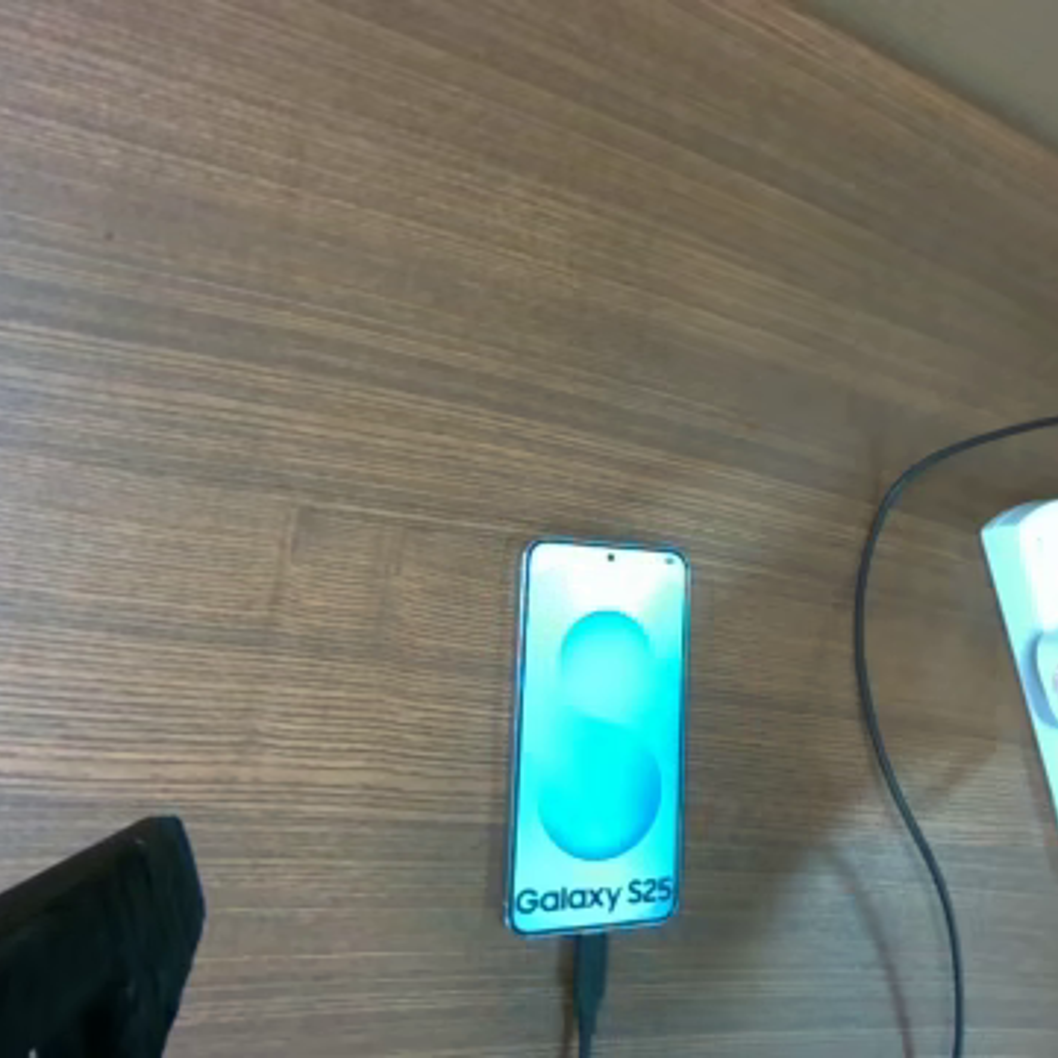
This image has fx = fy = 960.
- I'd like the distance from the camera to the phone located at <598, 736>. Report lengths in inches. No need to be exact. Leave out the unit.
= 14
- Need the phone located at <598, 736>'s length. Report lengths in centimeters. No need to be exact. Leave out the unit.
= 15
